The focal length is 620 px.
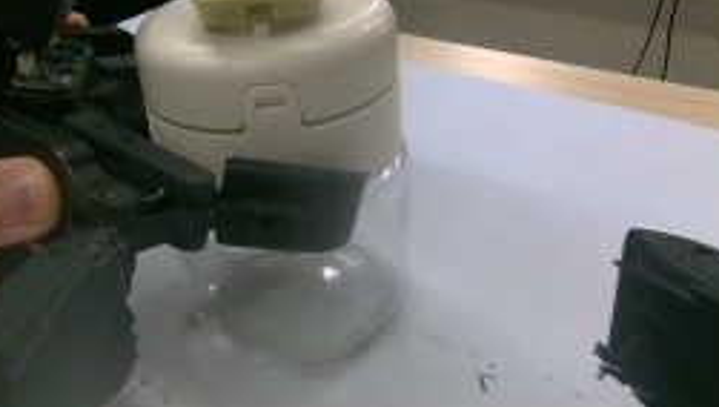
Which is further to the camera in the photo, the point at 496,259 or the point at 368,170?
the point at 496,259

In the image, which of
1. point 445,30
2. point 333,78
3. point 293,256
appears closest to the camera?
point 333,78

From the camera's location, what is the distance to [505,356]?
0.717 feet

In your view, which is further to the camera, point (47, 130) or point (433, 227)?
point (433, 227)

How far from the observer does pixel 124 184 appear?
0.138m

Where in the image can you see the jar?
(313,265)

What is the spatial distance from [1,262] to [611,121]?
312 mm

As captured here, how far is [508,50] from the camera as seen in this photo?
156.0 cm

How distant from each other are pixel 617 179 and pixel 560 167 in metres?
0.027

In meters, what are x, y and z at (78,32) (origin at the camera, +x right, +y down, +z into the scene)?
(-0.098, -0.059, 0.211)

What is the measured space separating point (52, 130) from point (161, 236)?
0.120 ft

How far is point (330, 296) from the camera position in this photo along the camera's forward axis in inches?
7.98

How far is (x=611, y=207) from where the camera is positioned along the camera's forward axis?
28.9 centimetres

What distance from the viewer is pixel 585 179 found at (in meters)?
0.310

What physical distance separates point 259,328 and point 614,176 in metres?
0.197

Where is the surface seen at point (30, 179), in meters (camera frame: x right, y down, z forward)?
(-0.074, -0.005, 0.134)

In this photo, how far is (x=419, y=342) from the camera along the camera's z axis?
0.225 m

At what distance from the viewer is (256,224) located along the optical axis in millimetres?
155
